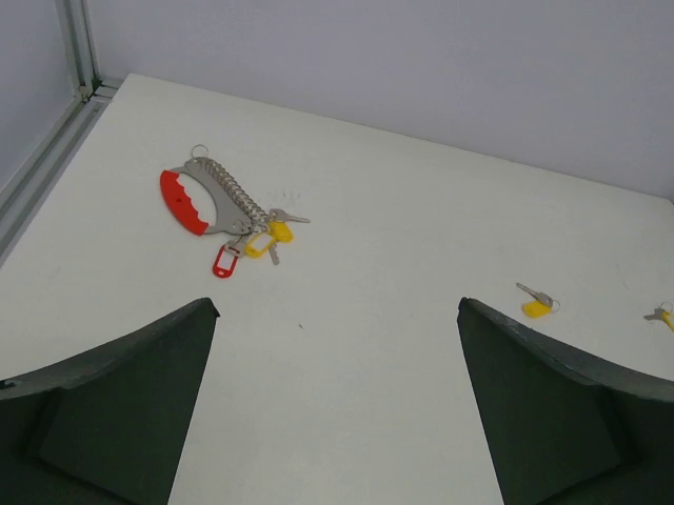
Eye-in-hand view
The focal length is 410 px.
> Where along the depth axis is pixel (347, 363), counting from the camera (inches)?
16.7in
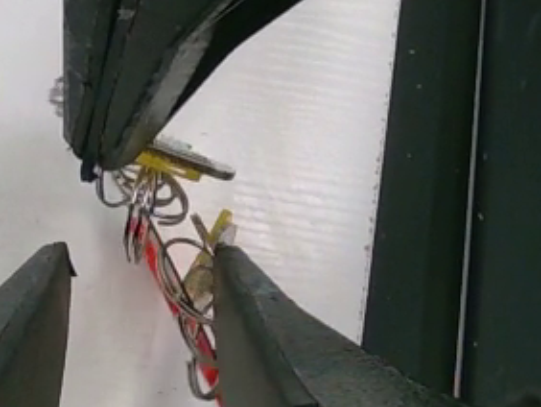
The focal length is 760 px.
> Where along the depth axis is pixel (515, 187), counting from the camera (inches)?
12.0in
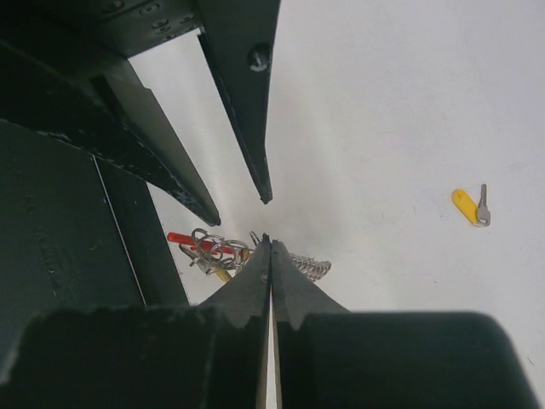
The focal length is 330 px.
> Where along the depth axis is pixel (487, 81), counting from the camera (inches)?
17.3in
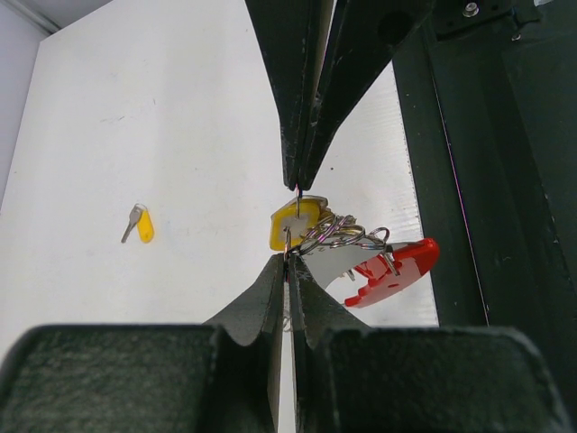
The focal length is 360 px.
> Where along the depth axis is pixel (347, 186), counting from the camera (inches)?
14.3in
